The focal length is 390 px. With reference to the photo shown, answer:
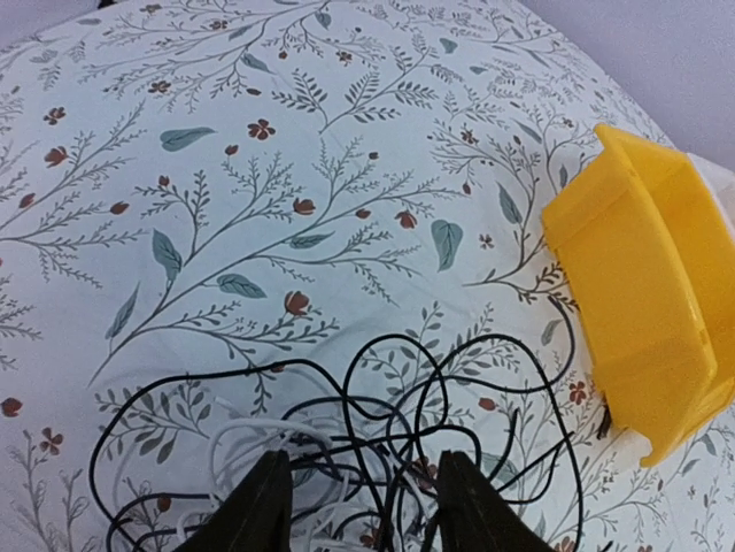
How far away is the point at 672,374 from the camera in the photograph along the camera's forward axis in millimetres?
141

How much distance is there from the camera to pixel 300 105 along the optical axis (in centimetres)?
23.3

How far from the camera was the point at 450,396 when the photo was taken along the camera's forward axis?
0.566ft

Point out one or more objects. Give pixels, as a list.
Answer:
- white cable [240,423]

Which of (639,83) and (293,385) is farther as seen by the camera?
(639,83)

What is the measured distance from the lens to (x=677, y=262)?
141mm

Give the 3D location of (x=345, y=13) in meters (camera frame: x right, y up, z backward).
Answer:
(-0.017, 0.235, -0.305)

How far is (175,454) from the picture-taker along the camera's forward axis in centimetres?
13.2

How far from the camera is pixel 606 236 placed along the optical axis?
186 millimetres

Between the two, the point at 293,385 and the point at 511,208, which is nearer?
the point at 293,385

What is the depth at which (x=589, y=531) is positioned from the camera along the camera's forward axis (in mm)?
154

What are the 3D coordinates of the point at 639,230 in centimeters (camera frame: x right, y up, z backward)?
(13.7, 2.0, -16.2)

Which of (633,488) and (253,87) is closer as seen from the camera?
(633,488)

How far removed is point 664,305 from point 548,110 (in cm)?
23.6

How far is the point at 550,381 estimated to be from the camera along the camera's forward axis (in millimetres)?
190

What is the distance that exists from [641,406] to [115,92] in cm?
36.2

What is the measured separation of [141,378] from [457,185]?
0.663 ft

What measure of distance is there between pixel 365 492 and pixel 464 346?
0.08 meters
